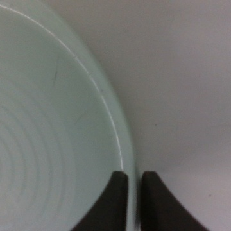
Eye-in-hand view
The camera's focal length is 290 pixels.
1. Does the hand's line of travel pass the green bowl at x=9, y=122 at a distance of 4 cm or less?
No
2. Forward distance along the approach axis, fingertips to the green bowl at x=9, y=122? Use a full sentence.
The approach-axis offset between the TCP and the green bowl at x=9, y=122 is 3.9 cm.
